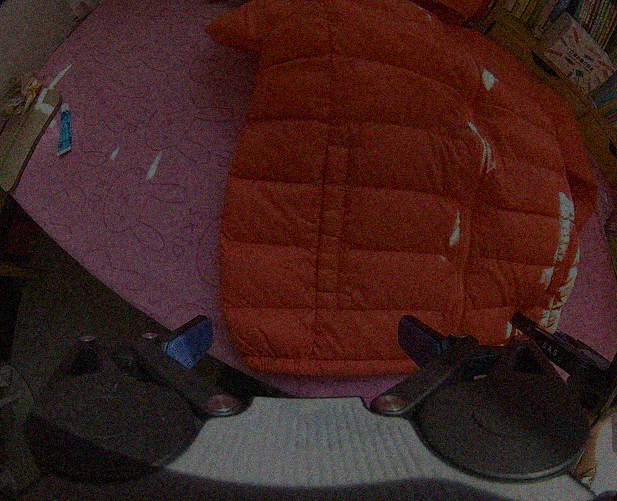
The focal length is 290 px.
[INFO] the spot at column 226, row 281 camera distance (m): 0.256
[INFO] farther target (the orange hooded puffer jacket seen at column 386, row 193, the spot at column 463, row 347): orange hooded puffer jacket seen at column 386, row 193
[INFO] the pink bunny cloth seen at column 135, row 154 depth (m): 0.271
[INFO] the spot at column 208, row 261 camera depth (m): 0.282
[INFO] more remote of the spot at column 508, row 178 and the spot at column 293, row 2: spot at column 508, row 178
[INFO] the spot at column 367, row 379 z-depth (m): 0.310
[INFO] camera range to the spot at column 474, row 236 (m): 0.311
